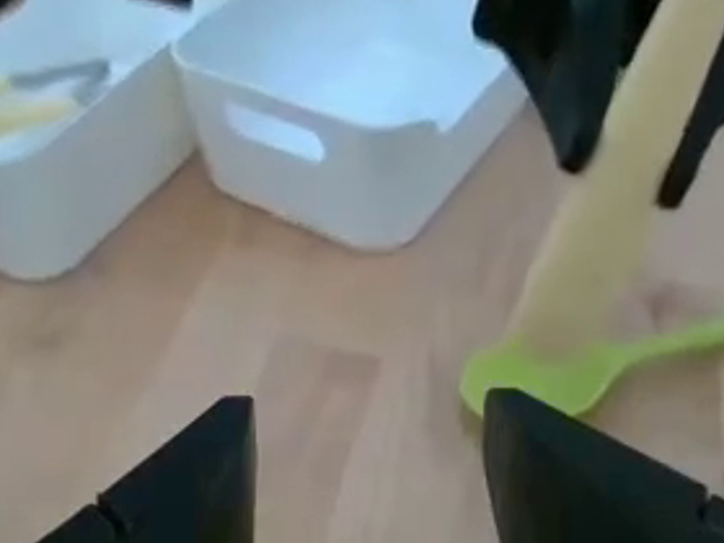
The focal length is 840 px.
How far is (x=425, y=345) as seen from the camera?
0.374 metres

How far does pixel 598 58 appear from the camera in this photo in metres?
0.183

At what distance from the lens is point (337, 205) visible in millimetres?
397

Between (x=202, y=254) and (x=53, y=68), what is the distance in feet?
0.536

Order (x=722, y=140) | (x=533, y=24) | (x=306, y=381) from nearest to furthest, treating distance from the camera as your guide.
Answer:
(x=533, y=24) < (x=306, y=381) < (x=722, y=140)

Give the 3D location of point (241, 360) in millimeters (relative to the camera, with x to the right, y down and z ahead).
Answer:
(-54, 39, 365)

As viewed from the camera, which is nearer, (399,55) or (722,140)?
(722,140)

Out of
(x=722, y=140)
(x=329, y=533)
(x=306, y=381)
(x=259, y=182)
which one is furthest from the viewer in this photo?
(x=722, y=140)

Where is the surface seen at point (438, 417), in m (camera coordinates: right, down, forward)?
(0.030, 0.060, 0.347)

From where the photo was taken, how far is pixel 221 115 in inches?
15.51

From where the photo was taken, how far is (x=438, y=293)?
1.304 ft

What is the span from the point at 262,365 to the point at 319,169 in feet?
0.307

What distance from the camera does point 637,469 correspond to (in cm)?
8.3

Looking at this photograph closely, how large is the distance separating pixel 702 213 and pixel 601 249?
0.924ft

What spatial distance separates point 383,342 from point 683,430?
12.6 centimetres

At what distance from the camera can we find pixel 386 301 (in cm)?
39.3

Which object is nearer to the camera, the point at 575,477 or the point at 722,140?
the point at 575,477

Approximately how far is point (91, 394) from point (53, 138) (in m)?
0.111

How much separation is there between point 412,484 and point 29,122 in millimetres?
232

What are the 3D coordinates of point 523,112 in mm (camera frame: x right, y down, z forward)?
(93, -93, 501)

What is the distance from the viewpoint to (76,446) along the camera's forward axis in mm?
332

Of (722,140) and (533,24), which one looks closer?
(533,24)

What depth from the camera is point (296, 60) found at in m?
0.481
